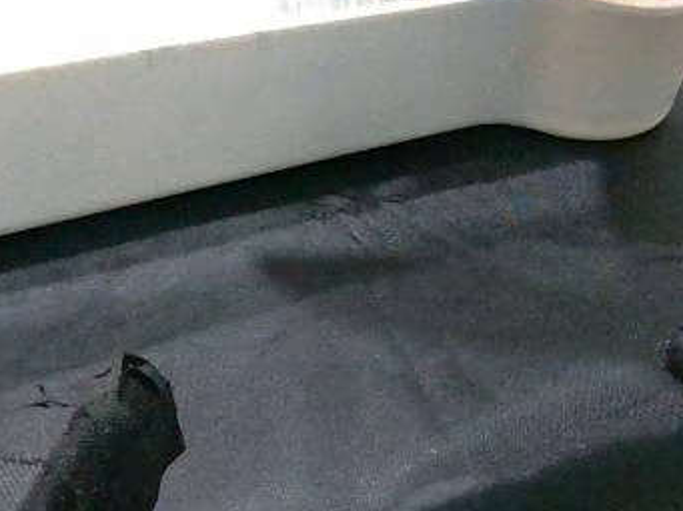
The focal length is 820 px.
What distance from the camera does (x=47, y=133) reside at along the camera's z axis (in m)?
0.184

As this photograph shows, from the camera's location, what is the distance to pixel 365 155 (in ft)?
0.778

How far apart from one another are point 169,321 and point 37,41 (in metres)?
0.066

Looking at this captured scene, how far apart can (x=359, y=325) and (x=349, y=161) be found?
2.52 inches

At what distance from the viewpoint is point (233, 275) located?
0.646 feet

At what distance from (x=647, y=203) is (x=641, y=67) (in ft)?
0.126

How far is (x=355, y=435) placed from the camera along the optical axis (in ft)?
0.537

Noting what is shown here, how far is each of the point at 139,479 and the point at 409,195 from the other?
0.142 m

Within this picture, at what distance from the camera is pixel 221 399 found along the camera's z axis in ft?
0.555

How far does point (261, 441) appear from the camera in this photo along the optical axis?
0.162 meters

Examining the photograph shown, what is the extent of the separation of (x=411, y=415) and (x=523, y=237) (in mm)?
68

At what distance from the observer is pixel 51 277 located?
19.3 centimetres

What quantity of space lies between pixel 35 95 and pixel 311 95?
6.6 centimetres

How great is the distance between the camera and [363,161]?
0.235m

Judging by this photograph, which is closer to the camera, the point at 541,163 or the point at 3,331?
the point at 3,331

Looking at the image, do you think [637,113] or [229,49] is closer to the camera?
[229,49]

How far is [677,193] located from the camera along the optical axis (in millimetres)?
234

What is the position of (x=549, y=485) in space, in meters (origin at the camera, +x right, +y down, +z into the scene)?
(0.042, 0.046, 0.158)

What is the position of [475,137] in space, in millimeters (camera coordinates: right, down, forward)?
(41, -36, 248)

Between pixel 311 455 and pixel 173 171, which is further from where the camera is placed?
pixel 173 171

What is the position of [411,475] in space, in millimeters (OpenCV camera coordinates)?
(14, 43, 156)
